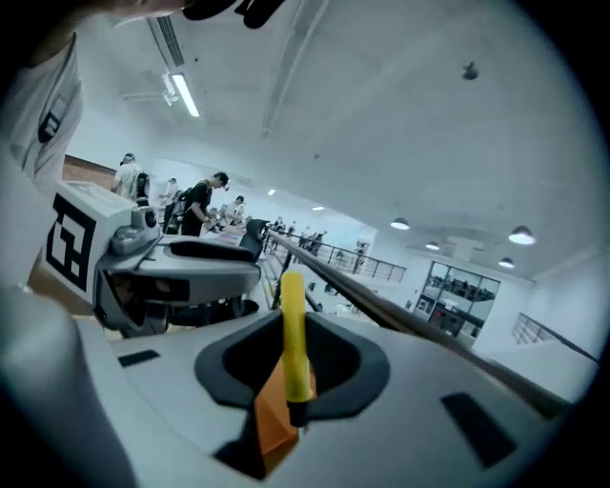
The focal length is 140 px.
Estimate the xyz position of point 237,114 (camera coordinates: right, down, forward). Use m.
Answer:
(-1.291, -2.744, 2.338)

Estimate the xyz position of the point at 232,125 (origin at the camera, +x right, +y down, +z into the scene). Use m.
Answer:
(-1.494, -2.664, 2.549)

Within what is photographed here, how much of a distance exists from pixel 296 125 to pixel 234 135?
147.1 centimetres

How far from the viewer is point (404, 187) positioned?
319.9 centimetres

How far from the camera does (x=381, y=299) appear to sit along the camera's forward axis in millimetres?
380

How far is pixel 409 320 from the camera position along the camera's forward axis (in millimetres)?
280

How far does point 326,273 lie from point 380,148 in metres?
3.221

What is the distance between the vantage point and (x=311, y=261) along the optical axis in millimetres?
798

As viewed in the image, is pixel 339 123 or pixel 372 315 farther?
pixel 339 123

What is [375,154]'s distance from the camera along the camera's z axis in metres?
2.690

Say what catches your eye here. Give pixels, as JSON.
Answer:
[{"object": "handle", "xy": [291, 324]}]

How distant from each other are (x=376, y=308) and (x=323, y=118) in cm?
322.1

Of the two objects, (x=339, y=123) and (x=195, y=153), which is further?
(x=195, y=153)

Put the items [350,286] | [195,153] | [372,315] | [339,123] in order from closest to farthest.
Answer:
[372,315] → [350,286] → [339,123] → [195,153]

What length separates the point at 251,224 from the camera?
3.463 ft

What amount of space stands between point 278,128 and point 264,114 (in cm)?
45.3

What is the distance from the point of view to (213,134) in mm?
2678

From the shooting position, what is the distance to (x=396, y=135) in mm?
2015
